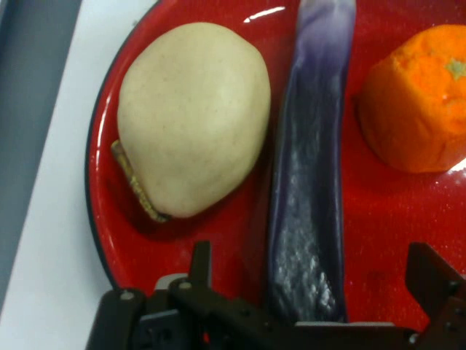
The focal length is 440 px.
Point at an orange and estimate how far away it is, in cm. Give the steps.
Pixel: (415, 106)
Opposite edges: (410, 37), (410, 173)
Apparent size = 173 - 37 = 136 px
Actual size ≈ 6.5 cm
Depth = focal length · actual size / apparent size = 440 · 6.5 / 136 = 21.0 cm
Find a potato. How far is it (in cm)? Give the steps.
Pixel: (191, 117)
Opposite edges: (177, 217), (206, 23)
Apparent size = √((206 - 177)² + (217 - 23)²) = 196 px
Actual size ≈ 9.4 cm
Depth = focal length · actual size / apparent size = 440 · 9.4 / 196 = 21.1 cm
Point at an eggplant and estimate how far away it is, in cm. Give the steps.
Pixel: (306, 219)
Opposite edges: (275, 159), (340, 162)
Apparent size = √((340 - 275)² + (162 - 159)²) = 65 px
Actual size ≈ 3.1 cm
Depth = focal length · actual size / apparent size = 440 · 3.1 / 65 = 21.0 cm
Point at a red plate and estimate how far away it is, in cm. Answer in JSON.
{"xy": [378, 219], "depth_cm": 22.7}
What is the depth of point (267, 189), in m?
0.238
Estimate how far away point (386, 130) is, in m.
0.215
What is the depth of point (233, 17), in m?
0.262
